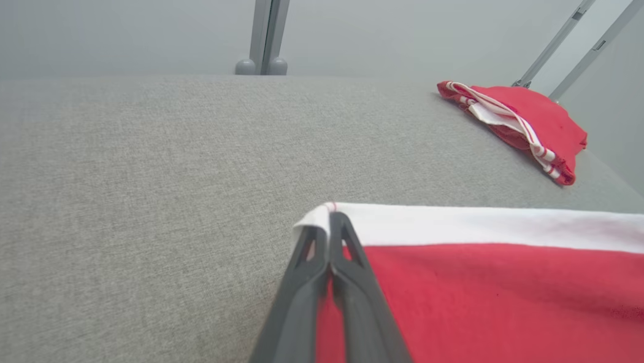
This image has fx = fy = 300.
| posts pixel | 575,22 |
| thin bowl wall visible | No. |
